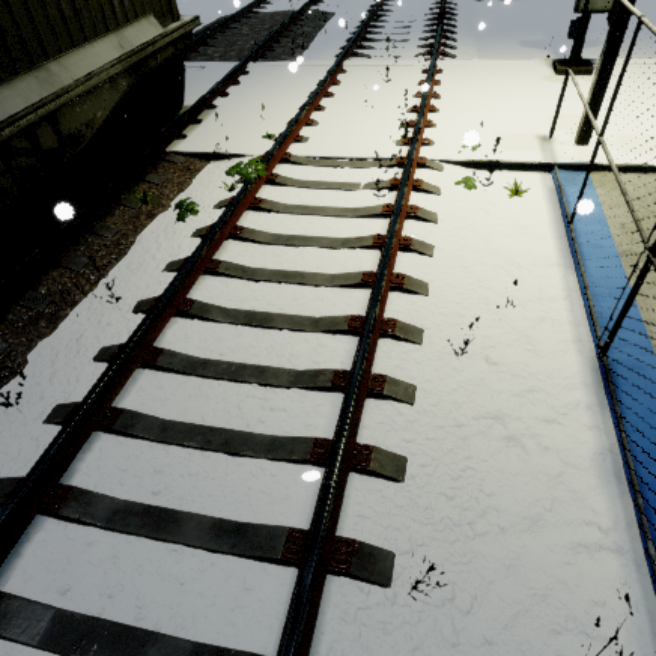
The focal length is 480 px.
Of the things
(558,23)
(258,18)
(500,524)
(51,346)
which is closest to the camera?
(500,524)

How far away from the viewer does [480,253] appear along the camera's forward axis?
584cm

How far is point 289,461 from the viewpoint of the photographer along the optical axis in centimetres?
353

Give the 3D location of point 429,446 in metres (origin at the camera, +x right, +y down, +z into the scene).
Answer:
(0.79, 0.93, 3.66)

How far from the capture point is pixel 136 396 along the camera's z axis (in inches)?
164

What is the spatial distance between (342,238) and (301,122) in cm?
388

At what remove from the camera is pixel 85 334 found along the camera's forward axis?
4919mm

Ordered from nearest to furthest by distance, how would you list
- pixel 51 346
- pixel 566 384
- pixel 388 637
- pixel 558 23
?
pixel 388 637, pixel 566 384, pixel 51 346, pixel 558 23

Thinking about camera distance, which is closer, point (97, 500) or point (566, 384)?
point (97, 500)

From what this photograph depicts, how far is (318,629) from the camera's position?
8.68ft

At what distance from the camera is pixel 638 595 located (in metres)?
2.82

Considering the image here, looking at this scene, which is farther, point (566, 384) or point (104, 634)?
point (566, 384)

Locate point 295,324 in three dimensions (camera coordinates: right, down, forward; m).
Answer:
(-0.32, -0.01, 4.80)

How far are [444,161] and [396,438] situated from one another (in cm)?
528

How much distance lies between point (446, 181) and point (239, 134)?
12.5 feet

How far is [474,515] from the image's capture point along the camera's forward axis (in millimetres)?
3271

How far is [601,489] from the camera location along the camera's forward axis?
3.39 metres

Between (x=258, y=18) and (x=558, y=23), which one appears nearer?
(x=558, y=23)

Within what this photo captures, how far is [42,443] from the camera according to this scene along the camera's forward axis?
3793 mm

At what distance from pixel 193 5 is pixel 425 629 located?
2399cm

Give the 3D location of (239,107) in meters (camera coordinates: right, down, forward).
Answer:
(-1.72, -4.22, 9.92)

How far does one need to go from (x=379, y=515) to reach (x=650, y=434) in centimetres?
228

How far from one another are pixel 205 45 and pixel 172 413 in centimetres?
1367
